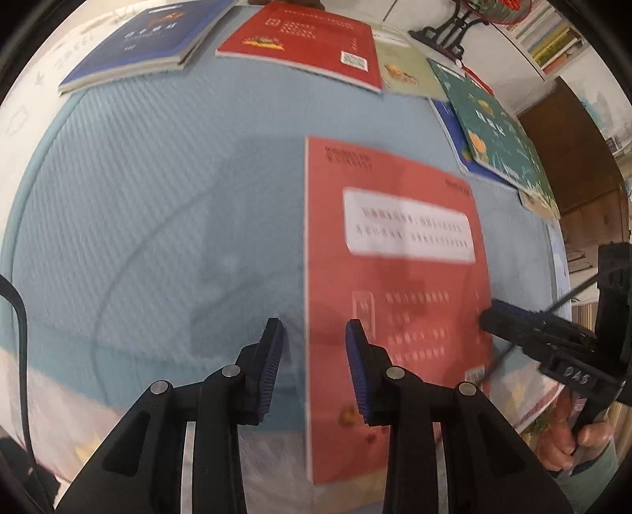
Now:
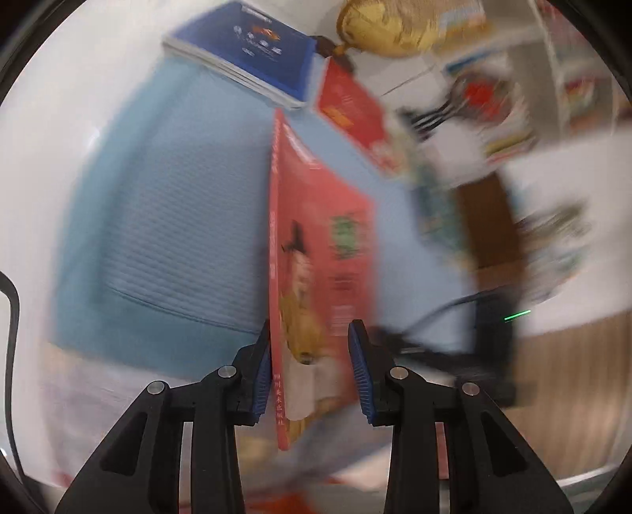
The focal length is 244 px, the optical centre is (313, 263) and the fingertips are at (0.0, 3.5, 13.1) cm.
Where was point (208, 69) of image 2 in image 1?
[93, 87]
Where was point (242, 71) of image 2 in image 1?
[119, 68]
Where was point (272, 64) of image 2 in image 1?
[157, 41]
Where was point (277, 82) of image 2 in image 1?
[155, 54]
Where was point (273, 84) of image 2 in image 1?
[149, 58]
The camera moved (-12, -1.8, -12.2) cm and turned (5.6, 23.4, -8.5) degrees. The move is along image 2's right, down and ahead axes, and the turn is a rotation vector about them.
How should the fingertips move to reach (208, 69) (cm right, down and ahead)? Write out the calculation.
Match in image 1: (93, 87)
Lens distortion: too large to triangulate
Estimated depth ≈ 16.0 cm
Right of the camera ≈ -10.0 cm
Down from the camera ≈ -18.4 cm
From the fingertips = (right, down, depth) − fingertips = (-10.0, -18.4, 16.0) − (0.0, 3.5, 13.1) = (-10.0, -21.9, 2.9) cm
Is that point where the fingertips would close? no
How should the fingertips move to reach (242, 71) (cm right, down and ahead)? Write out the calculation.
Match in image 1: (119, 68)
Lens distortion: too large to triangulate
Estimated depth ≈ 17.6 cm
Right of the camera ≈ -6.9 cm
Down from the camera ≈ -18.7 cm
From the fingertips = (right, down, depth) − fingertips = (-6.9, -18.7, 17.6) − (0.0, 3.5, 13.1) = (-6.9, -22.2, 4.5) cm
Is that point where the fingertips would close? no
